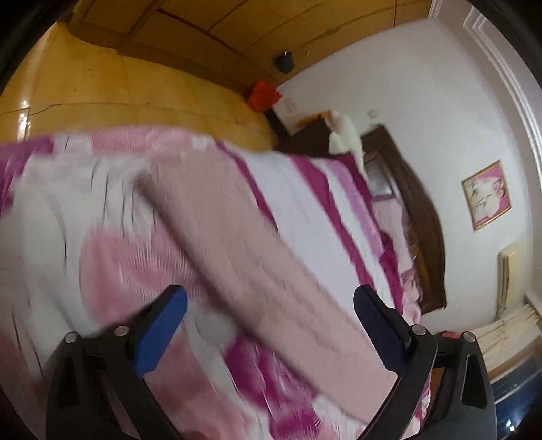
Question: Need to know the nearer one: the dusty-pink knitted sweater at <237, 243> or the spot at pixel <422, 117>.
Answer: the dusty-pink knitted sweater at <237, 243>

Question: At what distance from the camera does the spot at pixel <277, 287> appear?
Answer: 0.14 m

Question: depth of the spot at pixel <353, 78>
Answer: 1.54 m

Question: Please identify which of the spot at pixel <339, 134> and the spot at pixel <266, 138> is nearest the camera.
Answer: the spot at pixel <339, 134>

Question: The spot at pixel <277, 287> from the dusty-pink knitted sweater at <237, 243>, distance?
Answer: 0.04 m

Question: For this image, determine the depth of the spot at pixel <321, 55>.
Answer: 1.49 m

